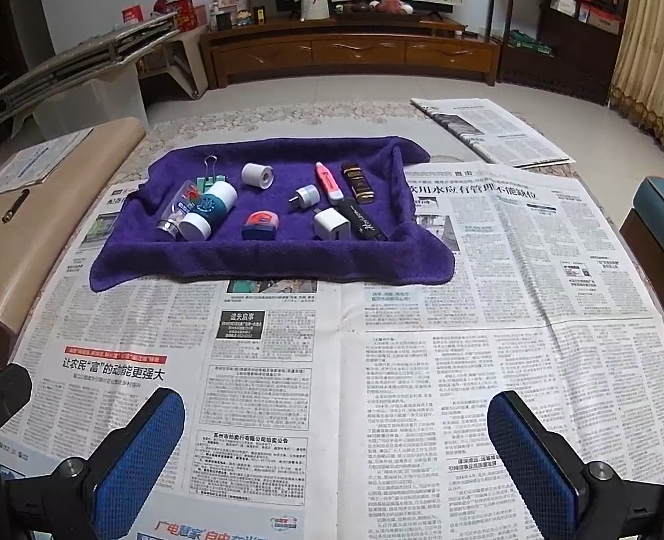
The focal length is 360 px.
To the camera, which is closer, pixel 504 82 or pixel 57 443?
pixel 57 443

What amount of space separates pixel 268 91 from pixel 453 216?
1.800 metres

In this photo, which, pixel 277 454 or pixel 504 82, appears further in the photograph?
pixel 504 82

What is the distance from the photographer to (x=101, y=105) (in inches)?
46.99

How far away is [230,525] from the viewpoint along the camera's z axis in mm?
193

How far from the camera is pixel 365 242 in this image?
1.038ft

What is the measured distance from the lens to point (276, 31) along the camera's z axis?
69.84 inches

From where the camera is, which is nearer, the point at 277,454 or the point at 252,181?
the point at 277,454

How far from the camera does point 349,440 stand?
0.772ft

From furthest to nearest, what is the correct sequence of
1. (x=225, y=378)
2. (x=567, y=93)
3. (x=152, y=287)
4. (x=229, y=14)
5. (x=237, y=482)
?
(x=567, y=93) > (x=229, y=14) > (x=152, y=287) > (x=225, y=378) > (x=237, y=482)

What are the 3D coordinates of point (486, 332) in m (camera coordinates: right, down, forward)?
(0.136, 0.054, 0.290)

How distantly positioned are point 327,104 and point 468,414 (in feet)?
1.922

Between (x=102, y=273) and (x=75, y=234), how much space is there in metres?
0.146

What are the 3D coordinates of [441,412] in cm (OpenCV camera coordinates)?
(8.3, 10.7, 24.5)

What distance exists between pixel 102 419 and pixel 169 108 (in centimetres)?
208.7

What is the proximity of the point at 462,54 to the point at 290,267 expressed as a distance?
213.9 centimetres

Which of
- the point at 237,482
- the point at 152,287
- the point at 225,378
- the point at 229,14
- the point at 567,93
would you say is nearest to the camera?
the point at 237,482

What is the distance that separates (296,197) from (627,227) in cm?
89.1

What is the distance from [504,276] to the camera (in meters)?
0.331

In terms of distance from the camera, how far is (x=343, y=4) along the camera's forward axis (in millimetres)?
1691

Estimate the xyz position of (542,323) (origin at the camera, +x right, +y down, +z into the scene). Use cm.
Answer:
(19.7, 4.8, 29.1)

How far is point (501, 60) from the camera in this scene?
1.844 meters

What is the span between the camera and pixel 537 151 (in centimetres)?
50.3
